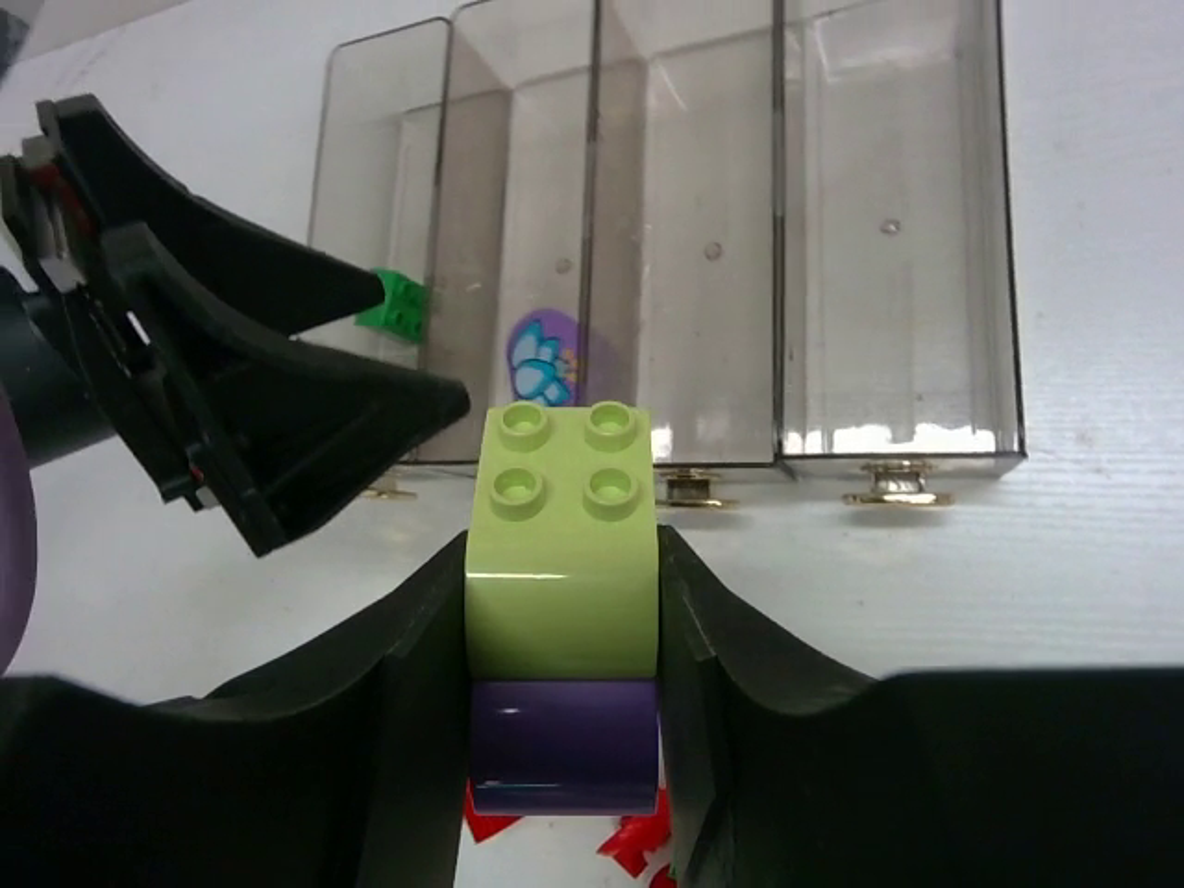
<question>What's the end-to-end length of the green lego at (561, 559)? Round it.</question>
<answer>~2 inches</answer>
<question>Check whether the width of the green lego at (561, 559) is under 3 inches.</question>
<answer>yes</answer>
